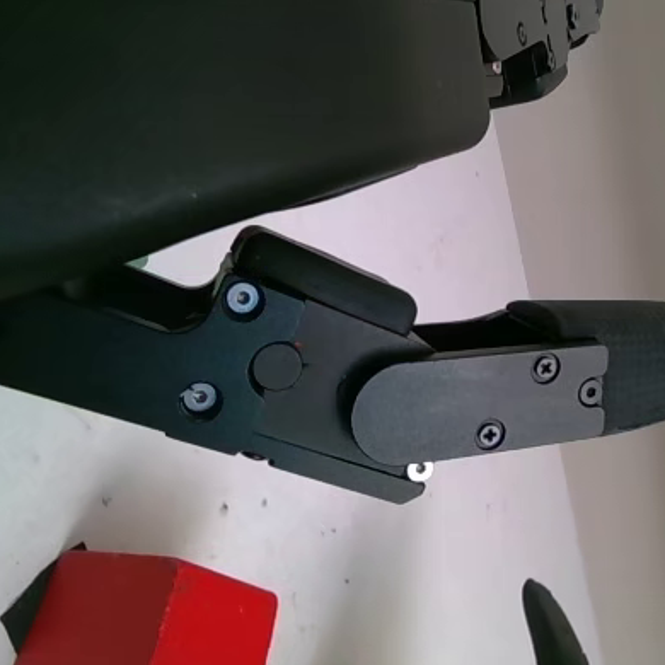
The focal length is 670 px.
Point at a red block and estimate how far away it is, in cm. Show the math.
Pixel: (130, 626)
Edges: (33, 626), (271, 626)
Span in pixels = 271 − 33 = 238 px
Real span ≈ 6.2 cm
Distance = focal length × real span ÷ span in pixels = 670 × 6.2 ÷ 238 = 17.5 cm
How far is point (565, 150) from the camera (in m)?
0.56
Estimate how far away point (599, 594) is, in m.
0.70
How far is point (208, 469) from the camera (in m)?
0.24
